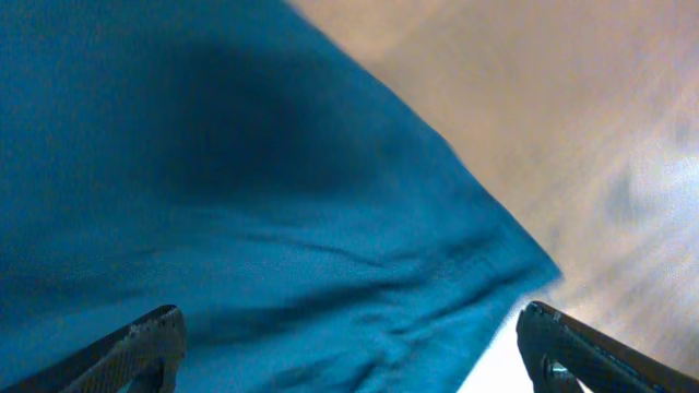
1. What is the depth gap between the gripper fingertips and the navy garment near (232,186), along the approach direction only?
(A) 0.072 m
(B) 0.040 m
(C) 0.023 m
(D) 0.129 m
D
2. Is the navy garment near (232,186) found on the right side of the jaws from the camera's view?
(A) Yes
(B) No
B
